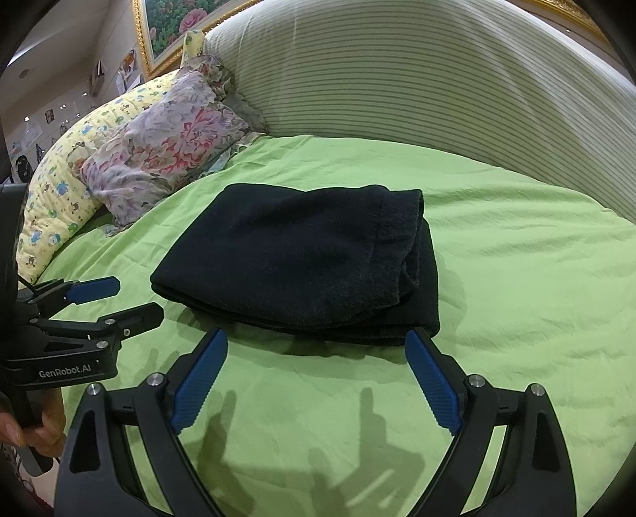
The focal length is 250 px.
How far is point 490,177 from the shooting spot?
267mm

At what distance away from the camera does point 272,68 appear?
14.88 inches

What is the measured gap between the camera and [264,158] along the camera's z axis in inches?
16.58

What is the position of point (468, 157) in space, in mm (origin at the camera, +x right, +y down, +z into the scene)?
(254, -173, 316)

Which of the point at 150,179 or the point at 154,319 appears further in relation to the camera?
the point at 150,179

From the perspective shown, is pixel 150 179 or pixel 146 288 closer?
pixel 146 288

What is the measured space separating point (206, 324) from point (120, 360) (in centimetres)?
12.9

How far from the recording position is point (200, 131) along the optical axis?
42.9 centimetres

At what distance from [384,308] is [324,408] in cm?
8.6

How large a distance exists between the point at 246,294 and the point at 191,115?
1.535ft

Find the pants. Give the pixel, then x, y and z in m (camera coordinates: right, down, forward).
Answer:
(302, 255), at (-0.010, -0.006, 0.189)

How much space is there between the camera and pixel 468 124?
0.280m

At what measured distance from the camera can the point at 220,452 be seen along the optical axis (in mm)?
133

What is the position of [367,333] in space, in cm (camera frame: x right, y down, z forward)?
(3.8, 5.2, 17.0)

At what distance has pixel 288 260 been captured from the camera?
7.44 inches

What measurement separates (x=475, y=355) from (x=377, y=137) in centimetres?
38.2

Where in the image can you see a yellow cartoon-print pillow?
(52, 199)

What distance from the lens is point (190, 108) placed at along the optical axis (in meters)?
0.404

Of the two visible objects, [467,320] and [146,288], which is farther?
[146,288]
